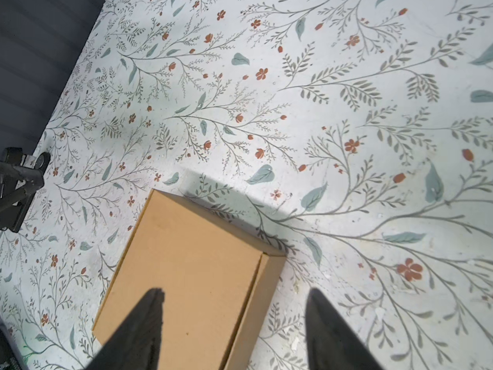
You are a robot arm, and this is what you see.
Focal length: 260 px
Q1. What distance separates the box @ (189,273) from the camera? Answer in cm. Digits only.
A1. 23.9

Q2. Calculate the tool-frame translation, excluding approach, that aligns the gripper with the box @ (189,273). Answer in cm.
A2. 3.8 to the left; 11.2 down

